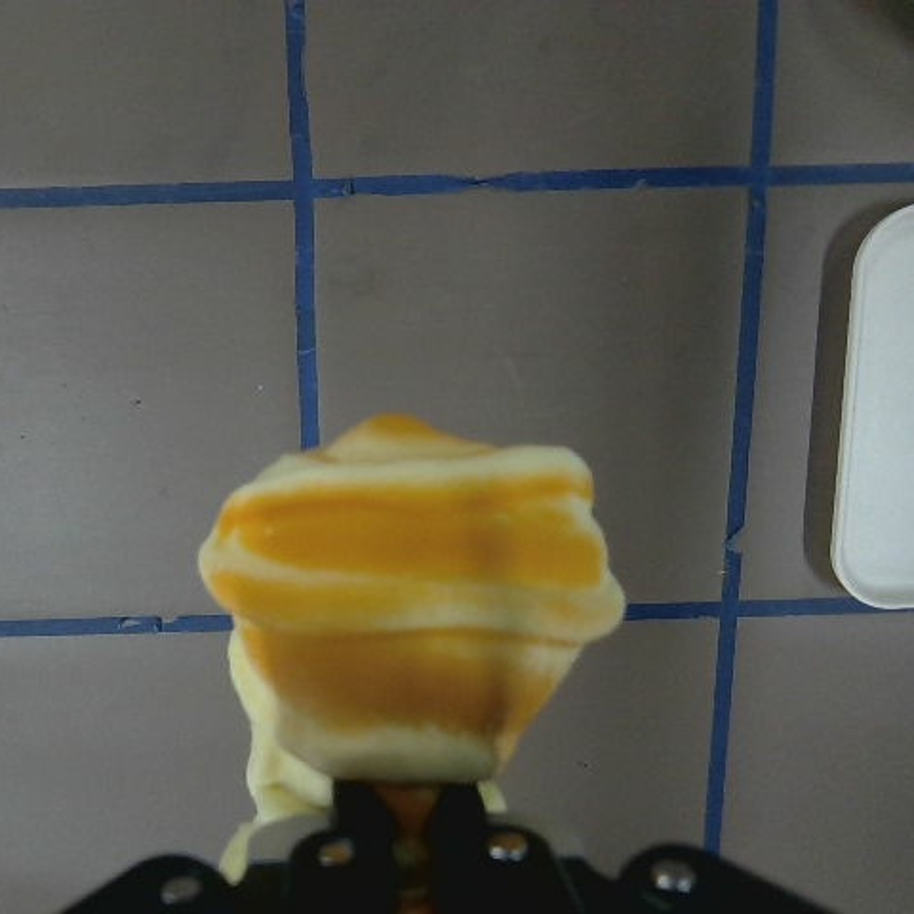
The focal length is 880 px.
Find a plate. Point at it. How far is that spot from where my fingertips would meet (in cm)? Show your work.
Where the fingertips would meet: at (396, 782), depth ~ 16.0 cm
Plate: at (882, 556), depth ~ 49.9 cm
Forward = object depth - fingertip depth = 49.9 - 16.0 = 33.9 cm
Right of the fingertips ~ 29.9 cm
Down from the fingertips ~ 0.0 cm
Total distance = sqrt(forward**2 + right**2 + down**2) = sqrt(33.9**2 + 29.9**2 + 0.0**2) = 45.2 cm
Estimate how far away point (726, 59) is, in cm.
44.8
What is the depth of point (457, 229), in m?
0.465
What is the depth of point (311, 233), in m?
0.465
